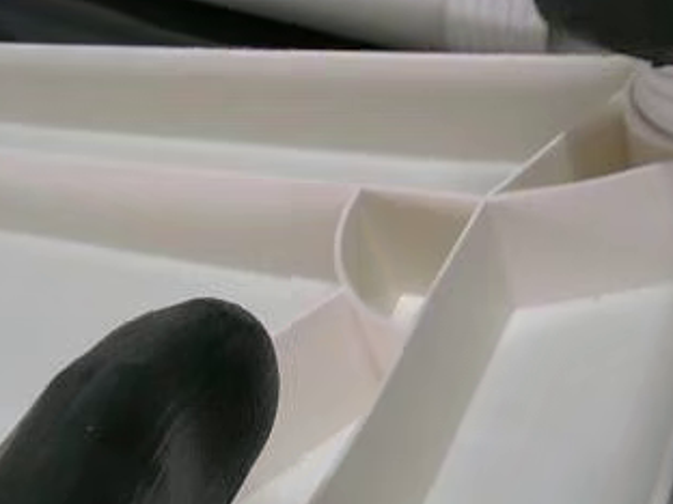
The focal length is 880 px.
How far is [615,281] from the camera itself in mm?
175

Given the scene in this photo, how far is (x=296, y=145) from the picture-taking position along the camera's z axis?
23.8 centimetres

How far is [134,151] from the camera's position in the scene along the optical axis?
0.884ft

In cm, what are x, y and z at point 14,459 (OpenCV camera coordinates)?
(-2.4, 1.6, 6.7)

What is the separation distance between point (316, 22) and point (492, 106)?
0.374 feet

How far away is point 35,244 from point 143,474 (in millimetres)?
212

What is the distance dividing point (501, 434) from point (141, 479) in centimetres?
10.6

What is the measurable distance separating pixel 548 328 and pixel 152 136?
14.2 cm

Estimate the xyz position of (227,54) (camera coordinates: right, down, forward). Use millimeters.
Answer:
(-27, -50, 228)

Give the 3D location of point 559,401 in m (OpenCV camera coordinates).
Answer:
(0.043, 0.029, 0.164)

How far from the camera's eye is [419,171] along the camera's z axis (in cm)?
21.8

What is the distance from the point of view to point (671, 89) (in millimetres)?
156

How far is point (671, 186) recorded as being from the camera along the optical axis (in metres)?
0.16

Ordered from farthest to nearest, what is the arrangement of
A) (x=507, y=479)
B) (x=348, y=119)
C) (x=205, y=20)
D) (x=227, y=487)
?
(x=205, y=20), (x=348, y=119), (x=507, y=479), (x=227, y=487)

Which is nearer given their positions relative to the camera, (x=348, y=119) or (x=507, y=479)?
(x=507, y=479)

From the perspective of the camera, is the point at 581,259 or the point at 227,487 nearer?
the point at 227,487

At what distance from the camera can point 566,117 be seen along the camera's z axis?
0.19 m

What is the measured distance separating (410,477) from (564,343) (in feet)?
0.14

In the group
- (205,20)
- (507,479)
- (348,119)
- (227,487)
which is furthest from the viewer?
(205,20)

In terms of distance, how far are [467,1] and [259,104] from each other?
0.07 metres

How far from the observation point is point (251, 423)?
9.7 cm

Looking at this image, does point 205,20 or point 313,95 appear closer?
point 313,95

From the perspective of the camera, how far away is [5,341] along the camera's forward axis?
23.9 cm
